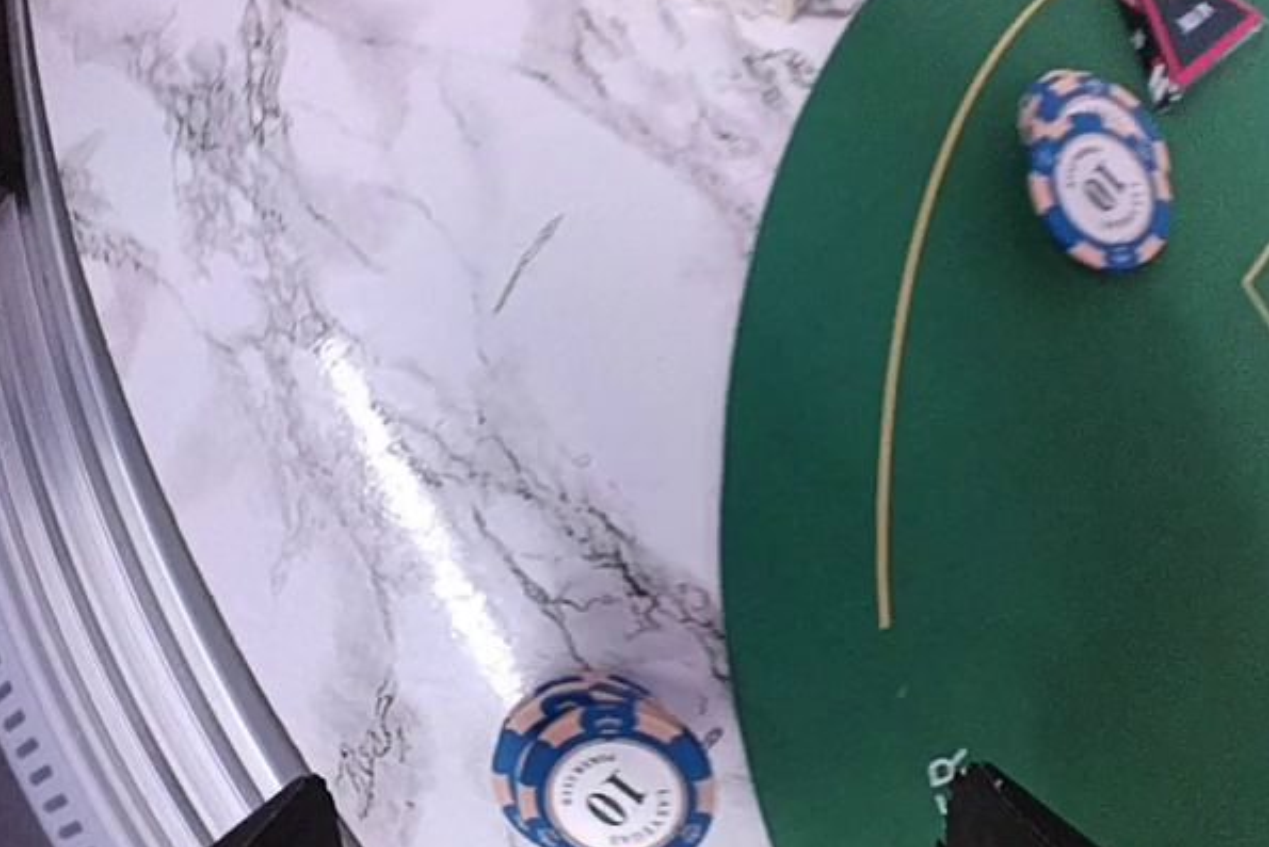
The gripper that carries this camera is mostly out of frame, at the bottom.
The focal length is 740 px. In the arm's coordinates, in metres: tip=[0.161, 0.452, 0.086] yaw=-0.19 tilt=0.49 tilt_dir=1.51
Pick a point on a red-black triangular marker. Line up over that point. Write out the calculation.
Red-black triangular marker: at (1184, 20)
Where the gripper would land: (660, 732)
Offset right in the picture ≈ 0.156 m
Offset up in the picture ≈ 0.179 m
Picture right, in the arm's axes = (cos(yaw), sin(yaw)) = (cos(-0.19), sin(-0.19)) = (0.982, -0.189)
Picture up, in the arm's axes = (-sin(yaw), cos(yaw)) = (0.189, 0.982)
Move = offset right · picture right + offset up · picture up = 0.156 · (0.982, -0.189) + 0.179 · (0.189, 0.982) = (0.187, 0.146) m
New position = tip + move = (0.161, 0.452) + (0.187, 0.146) = (0.348, 0.598) m
Distance to move = √(0.187² + 0.146²) = 0.237 m
Lined up already (within 0.02 m)? 0.237 ≥ 0.02, so no
